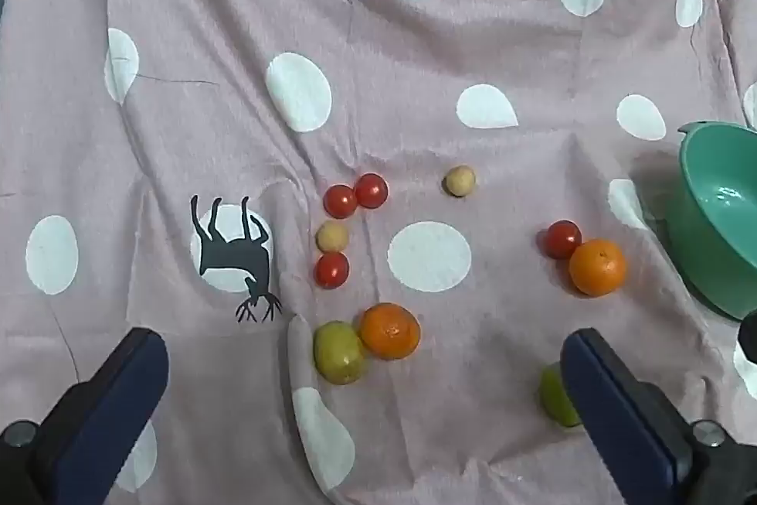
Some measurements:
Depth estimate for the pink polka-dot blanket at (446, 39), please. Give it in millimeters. around 441 mm
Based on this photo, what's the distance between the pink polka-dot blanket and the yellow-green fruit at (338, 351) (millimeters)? around 308 mm
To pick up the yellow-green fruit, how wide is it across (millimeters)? around 33 mm
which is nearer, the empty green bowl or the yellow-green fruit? the yellow-green fruit
